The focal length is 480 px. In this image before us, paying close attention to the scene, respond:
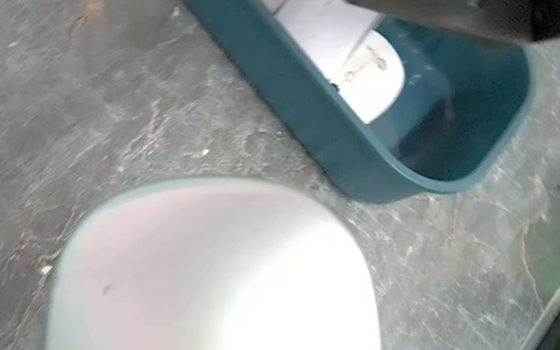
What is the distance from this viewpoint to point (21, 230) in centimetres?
22.9

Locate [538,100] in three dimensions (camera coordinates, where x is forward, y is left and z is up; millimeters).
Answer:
(454, -218, 61)

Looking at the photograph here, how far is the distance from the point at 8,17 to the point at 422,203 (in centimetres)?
29.1

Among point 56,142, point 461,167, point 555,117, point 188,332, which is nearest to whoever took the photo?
point 188,332

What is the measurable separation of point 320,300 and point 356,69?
0.261 m

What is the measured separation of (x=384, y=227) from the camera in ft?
1.091

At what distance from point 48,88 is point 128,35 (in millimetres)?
62

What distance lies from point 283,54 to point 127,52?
3.89 inches

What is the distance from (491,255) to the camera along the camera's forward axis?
36.9cm

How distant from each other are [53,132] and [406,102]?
251mm

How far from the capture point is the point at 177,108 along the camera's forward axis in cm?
29.2

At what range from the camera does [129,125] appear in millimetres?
274

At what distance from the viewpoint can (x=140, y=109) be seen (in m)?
0.280

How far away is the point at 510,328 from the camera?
1.162 feet

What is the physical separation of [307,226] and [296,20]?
0.784 ft

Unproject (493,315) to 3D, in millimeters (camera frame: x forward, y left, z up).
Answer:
(351, -139, -88)

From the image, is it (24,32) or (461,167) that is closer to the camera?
(24,32)

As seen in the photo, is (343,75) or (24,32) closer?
(24,32)

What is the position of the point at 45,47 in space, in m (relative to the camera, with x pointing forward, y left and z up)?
(0.265, 0.138, 0.070)

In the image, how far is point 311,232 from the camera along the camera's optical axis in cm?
8.0

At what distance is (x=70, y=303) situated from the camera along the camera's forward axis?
7.1 cm

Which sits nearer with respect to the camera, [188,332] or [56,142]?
[188,332]

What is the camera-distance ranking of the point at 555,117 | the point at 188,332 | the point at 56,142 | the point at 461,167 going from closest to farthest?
the point at 188,332
the point at 56,142
the point at 461,167
the point at 555,117
